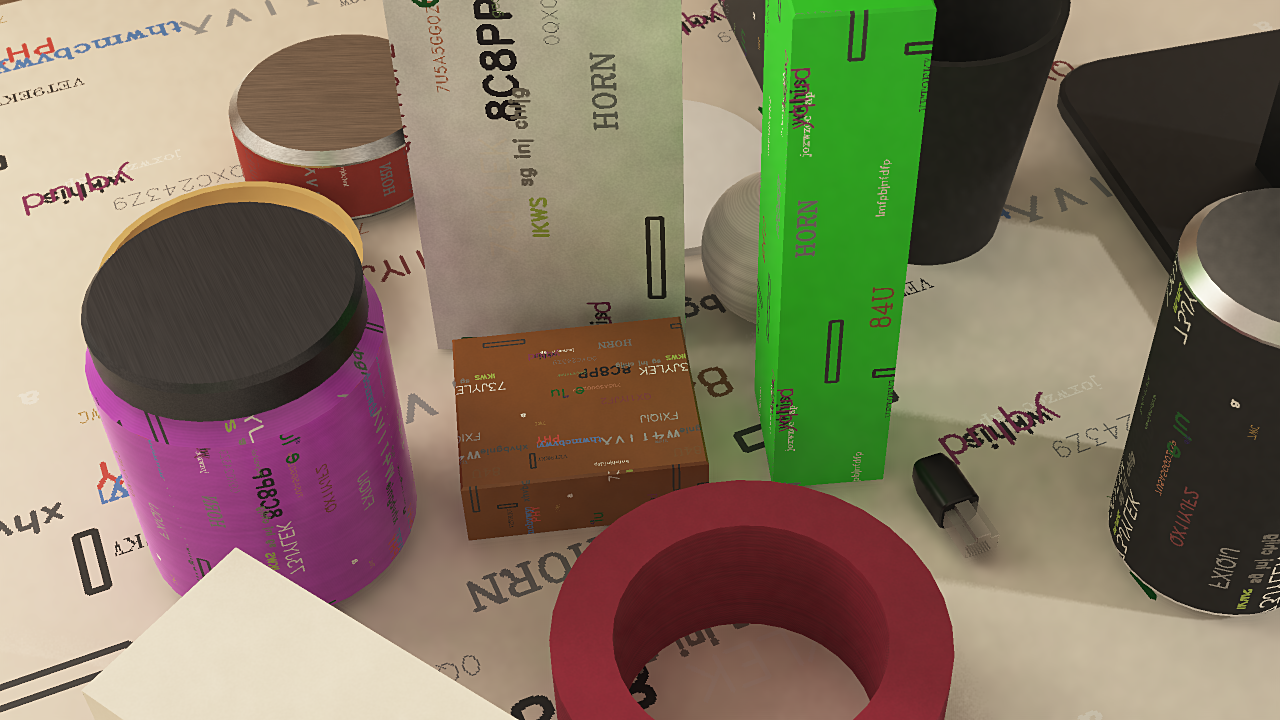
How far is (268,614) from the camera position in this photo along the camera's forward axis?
445mm

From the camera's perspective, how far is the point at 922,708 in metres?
0.446

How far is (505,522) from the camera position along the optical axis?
54.6 centimetres

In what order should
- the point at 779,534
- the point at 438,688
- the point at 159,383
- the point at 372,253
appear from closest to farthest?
the point at 438,688, the point at 159,383, the point at 779,534, the point at 372,253

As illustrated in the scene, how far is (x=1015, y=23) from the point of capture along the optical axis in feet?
2.033

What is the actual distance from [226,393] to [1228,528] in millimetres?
287

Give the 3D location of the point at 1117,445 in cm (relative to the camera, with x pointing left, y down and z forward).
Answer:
(-16.2, 2.9, 57.2)

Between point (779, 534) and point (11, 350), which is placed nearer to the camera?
point (779, 534)

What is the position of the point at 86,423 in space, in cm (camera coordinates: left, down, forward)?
(19.4, 2.2, 59.3)

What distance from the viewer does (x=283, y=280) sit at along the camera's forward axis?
0.484 m

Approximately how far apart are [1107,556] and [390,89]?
12.84 inches

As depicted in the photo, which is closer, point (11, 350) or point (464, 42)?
point (464, 42)

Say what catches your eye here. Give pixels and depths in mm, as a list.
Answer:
- box (574, 425): 550 mm

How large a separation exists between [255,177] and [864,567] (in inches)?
12.19

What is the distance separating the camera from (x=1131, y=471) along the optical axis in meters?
0.514

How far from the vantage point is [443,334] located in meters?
0.608

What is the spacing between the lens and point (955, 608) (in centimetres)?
52.7

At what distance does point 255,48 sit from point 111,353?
1.040ft
